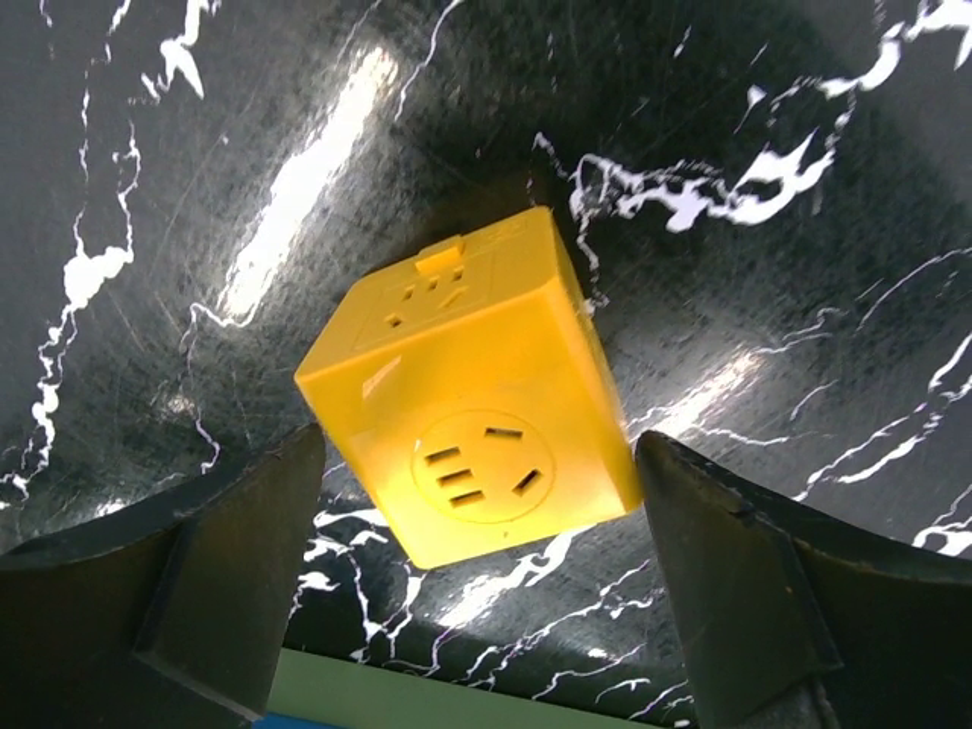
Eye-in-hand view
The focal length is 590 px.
Question: Depth reading at the yellow plug at (453, 378), in centimeters?
Answer: 11.6 centimeters

Question: Left or right of the claw is the green strip at (322, 690)?
Answer: left

Question: how far away is the green strip at (322, 690) from the camera in this shot
I need it in centimeters.
Answer: 24.4 centimeters

